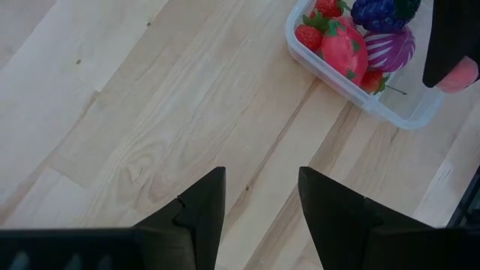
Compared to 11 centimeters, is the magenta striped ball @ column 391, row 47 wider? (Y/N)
N
